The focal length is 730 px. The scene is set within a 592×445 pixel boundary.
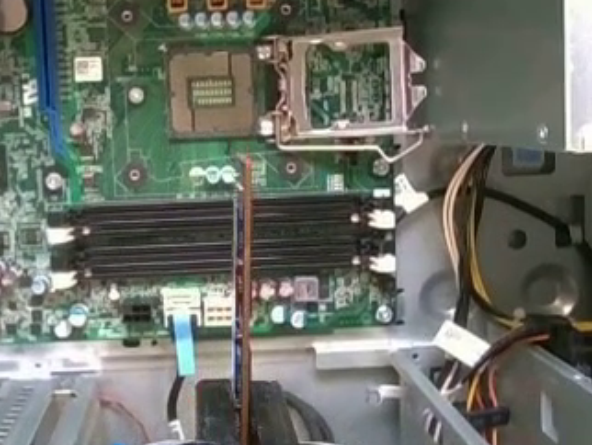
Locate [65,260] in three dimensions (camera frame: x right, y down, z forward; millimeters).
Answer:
(-108, 18, 332)

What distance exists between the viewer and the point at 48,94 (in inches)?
12.61

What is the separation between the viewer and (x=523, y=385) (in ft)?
1.129

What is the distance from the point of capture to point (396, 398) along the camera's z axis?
1.268ft

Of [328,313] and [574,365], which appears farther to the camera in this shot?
[328,313]

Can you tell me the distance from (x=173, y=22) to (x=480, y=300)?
0.652 ft

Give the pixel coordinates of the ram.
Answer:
(241, 337)

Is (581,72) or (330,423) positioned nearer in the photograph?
(581,72)

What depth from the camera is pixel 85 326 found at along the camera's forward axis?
1.140ft

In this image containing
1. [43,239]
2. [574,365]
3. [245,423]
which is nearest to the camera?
[245,423]

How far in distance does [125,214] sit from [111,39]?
8.3cm

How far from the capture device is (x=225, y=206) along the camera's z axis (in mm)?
344

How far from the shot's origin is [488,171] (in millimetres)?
374

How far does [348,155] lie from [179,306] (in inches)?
4.23

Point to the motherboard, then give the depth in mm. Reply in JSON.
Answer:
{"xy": [133, 105], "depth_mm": 336}

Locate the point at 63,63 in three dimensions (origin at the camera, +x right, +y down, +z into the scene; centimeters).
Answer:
(-10.9, -7.5, 32.8)

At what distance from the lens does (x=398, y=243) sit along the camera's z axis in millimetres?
375

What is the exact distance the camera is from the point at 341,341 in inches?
14.82

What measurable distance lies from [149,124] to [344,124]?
91mm
